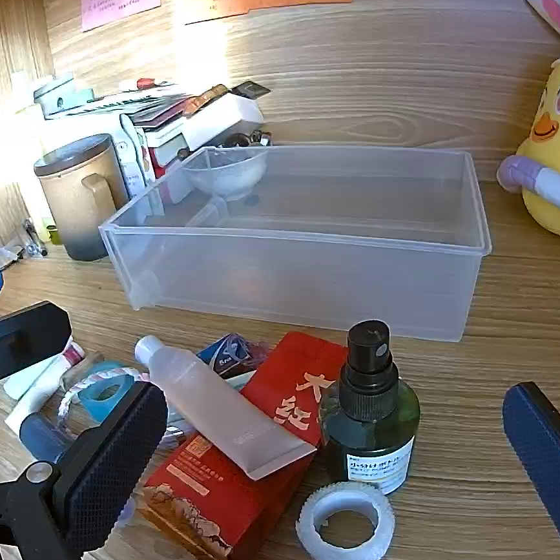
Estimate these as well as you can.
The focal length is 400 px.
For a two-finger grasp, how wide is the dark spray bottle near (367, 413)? Roughly 0.038 meters
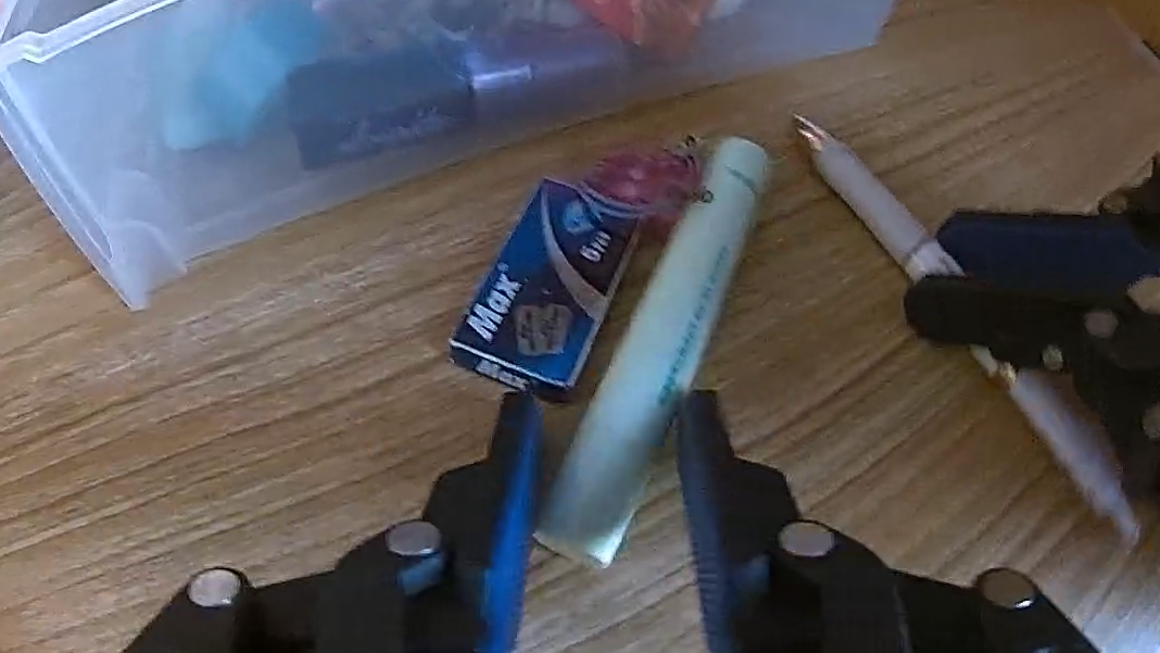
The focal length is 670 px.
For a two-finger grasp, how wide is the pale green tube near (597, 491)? Roughly 0.015 meters
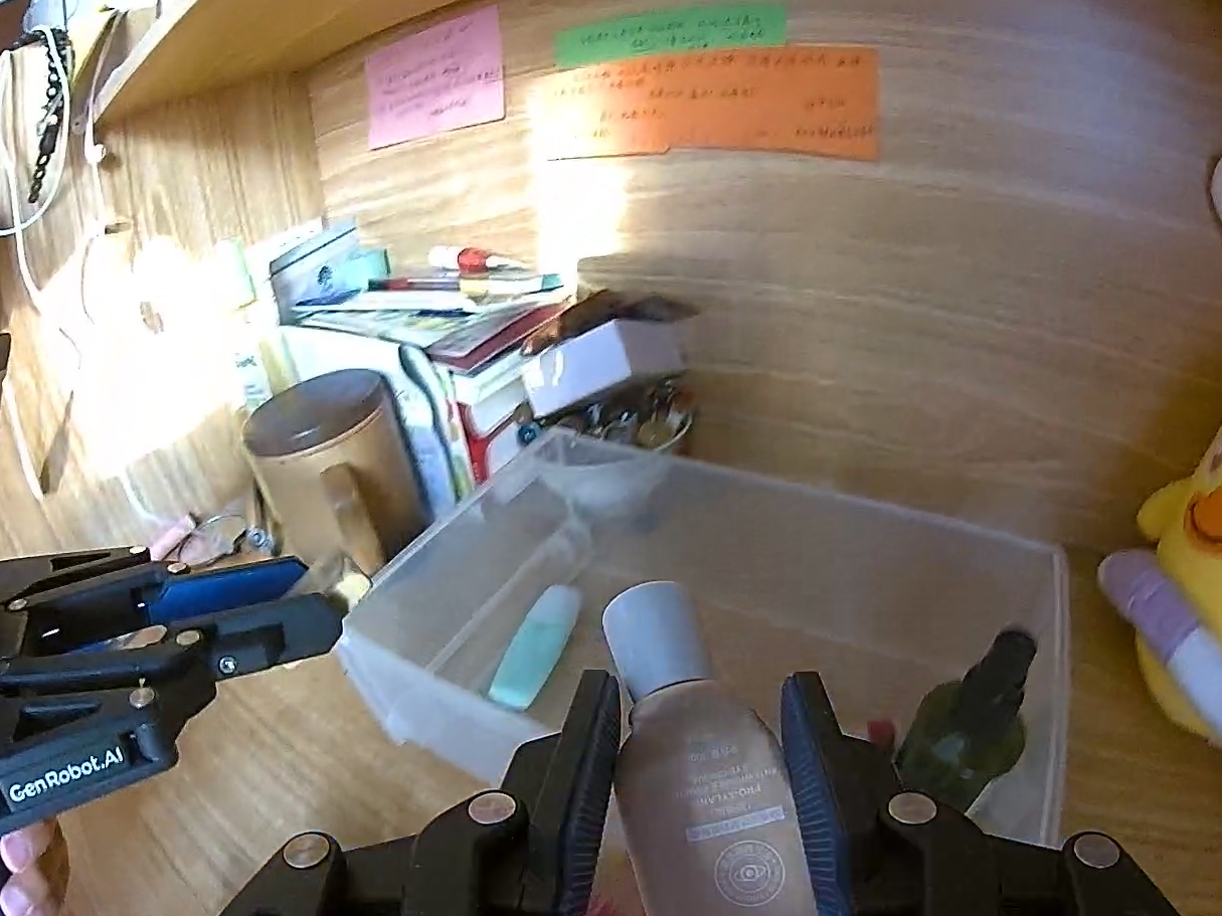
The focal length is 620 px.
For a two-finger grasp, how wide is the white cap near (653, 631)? Roughly 0.019 meters
